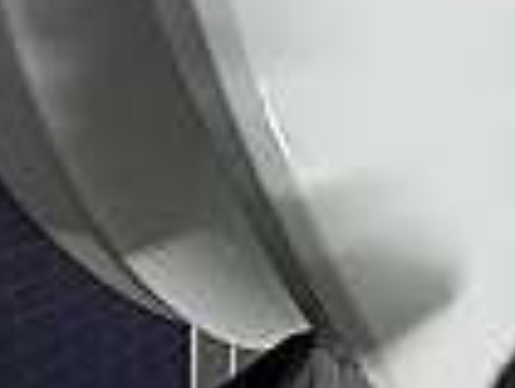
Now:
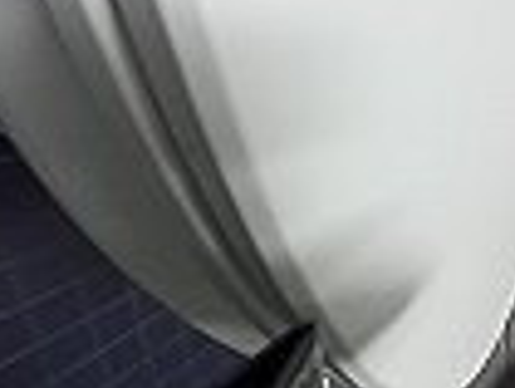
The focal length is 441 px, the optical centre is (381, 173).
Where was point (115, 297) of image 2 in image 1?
[32, 242]
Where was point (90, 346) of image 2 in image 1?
out of view
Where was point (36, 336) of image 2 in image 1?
out of view
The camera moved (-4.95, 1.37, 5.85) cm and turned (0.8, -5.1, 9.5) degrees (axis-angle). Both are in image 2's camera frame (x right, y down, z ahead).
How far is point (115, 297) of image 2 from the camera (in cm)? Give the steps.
Match in image 1: (32, 242)
Lens distortion: small
Corrected for the turn = (32, 242) rotated by (-0.8, 5.1, -9.5) degrees = (106, 294)
Disparity in x = 106 - 115 = -9 px, too small to triangulate
Depth ≈ 56.2 cm
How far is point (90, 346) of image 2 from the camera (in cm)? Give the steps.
Match in image 1: out of view, so can't triangulate
Depth ≈ 54.5 cm
